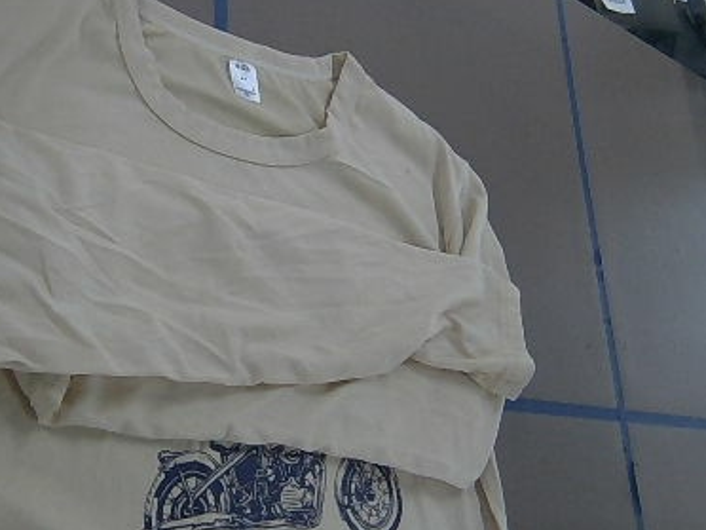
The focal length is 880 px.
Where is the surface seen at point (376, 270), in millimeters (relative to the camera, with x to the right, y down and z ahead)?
(14, 3, 555)

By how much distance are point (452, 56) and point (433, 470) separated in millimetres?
325

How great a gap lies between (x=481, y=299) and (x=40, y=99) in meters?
0.318

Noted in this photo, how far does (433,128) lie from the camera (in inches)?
25.52

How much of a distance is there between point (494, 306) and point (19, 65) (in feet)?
1.135

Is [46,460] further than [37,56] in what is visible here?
No

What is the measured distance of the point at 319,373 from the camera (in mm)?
489

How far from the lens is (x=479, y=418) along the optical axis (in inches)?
22.56

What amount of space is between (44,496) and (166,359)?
0.269 ft

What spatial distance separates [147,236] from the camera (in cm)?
43.7

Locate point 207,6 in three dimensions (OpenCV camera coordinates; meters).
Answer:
(-0.086, -0.153, 0.514)

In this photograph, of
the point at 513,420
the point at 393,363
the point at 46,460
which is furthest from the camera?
the point at 513,420

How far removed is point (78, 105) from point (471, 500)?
34.1 centimetres

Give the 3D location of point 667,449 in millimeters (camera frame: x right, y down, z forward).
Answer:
(260, 153, 771)

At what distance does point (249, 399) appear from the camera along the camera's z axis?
456 mm

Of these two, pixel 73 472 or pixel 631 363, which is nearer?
pixel 73 472

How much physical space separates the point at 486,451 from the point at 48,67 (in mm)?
350

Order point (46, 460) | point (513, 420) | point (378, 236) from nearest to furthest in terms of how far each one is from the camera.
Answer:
point (46, 460)
point (378, 236)
point (513, 420)

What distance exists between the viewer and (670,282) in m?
0.861

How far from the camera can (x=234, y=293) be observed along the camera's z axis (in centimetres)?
46.6

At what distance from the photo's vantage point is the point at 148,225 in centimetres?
44.0

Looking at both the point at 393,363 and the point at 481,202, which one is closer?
the point at 393,363

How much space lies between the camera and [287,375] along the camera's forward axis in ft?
1.550
